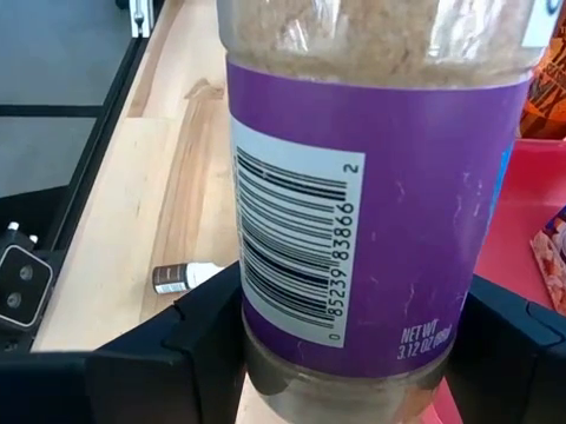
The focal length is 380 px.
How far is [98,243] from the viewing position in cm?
30.6

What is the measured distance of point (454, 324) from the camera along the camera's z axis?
0.07 metres

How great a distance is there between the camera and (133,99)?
39.3cm

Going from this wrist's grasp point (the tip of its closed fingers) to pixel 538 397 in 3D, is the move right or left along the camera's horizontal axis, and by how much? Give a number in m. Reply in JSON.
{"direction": "right", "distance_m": 0.022}

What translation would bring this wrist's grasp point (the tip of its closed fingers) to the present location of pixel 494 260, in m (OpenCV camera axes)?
(0.140, 0.019, 0.169)

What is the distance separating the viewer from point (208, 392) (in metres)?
0.07

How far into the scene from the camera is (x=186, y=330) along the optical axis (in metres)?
0.07

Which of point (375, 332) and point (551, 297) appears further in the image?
point (551, 297)

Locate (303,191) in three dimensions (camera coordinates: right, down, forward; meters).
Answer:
(0.003, -0.003, 0.054)

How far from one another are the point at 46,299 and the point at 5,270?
0.04m

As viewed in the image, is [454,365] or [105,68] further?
[105,68]

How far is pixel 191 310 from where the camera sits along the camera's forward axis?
0.243ft

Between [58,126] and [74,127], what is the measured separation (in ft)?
0.21

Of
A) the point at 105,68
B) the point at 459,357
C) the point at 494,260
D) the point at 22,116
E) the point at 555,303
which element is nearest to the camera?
the point at 459,357

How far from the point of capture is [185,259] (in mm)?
294

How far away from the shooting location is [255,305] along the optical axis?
2.87 inches

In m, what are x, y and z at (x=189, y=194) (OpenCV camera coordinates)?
(-0.077, -0.014, 0.326)

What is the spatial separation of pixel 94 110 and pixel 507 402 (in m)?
1.72

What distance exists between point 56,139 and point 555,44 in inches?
62.82

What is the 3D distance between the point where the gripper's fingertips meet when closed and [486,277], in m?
0.21

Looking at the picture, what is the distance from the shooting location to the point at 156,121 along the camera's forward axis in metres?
0.38

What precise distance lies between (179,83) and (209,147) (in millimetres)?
99

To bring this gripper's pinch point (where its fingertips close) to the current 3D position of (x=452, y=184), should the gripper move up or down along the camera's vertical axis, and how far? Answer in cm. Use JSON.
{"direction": "up", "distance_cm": 2.2}

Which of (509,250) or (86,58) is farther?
(86,58)

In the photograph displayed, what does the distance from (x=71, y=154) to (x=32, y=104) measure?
0.35 meters

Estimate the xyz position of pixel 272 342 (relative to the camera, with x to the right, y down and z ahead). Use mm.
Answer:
(-2, 24, 73)

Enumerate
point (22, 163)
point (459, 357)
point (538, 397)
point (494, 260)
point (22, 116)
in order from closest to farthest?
point (538, 397) → point (459, 357) → point (494, 260) → point (22, 163) → point (22, 116)
